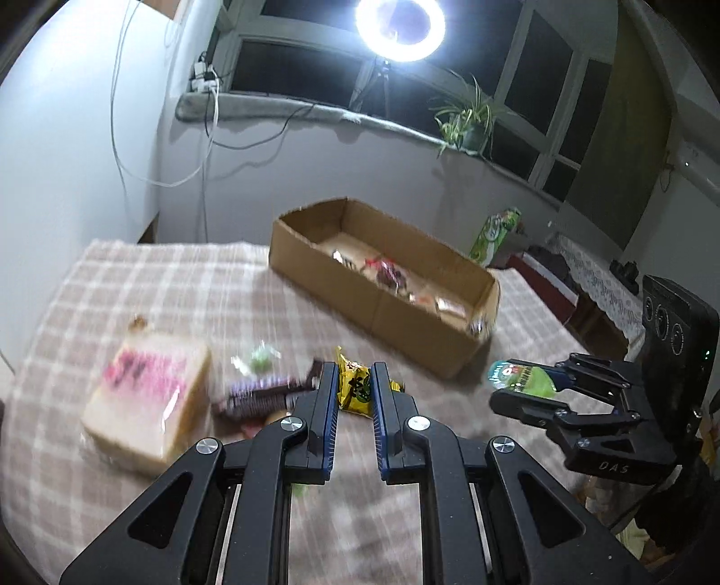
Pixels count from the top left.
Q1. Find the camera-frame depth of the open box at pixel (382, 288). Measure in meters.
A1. 0.248

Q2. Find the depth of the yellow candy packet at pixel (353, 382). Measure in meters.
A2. 0.124

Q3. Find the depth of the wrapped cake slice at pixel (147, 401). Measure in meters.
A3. 0.131

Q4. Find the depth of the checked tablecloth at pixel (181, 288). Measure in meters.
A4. 0.257

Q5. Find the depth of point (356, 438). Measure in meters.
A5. 0.193

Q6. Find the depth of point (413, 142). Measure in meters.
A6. 0.700

